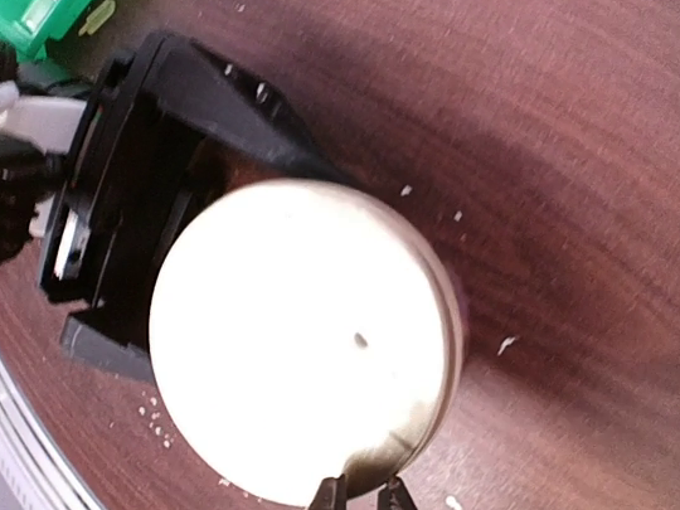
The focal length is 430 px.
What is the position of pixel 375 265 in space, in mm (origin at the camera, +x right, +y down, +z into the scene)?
(8, 2, 94)

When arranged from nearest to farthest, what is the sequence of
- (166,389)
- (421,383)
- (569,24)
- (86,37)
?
(421,383), (166,389), (569,24), (86,37)

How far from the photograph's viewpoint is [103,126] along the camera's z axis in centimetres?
12.4

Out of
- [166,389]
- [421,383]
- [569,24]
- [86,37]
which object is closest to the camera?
[421,383]

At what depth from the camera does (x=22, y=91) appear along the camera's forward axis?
0.147m

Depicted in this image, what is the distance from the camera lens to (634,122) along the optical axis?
0.125m

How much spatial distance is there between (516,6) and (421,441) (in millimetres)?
159

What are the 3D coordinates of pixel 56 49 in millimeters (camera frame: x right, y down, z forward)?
(-226, -163, 260)

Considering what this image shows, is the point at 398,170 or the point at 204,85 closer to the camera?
the point at 204,85

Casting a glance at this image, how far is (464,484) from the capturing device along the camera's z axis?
5.72 inches

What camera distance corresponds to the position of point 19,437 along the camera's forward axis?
0.276m

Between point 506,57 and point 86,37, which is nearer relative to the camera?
point 506,57

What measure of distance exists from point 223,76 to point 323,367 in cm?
8.6

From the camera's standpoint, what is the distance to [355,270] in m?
0.095

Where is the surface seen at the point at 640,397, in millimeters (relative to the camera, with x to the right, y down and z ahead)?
(108, 51, 122)

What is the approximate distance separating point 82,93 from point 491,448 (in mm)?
220

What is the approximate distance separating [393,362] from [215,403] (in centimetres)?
5.1

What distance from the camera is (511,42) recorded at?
0.466ft

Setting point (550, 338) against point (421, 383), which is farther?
point (550, 338)

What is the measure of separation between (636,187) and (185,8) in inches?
9.41

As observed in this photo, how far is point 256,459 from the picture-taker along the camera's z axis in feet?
0.336

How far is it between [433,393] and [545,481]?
0.303 feet

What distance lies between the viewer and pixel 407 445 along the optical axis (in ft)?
0.292
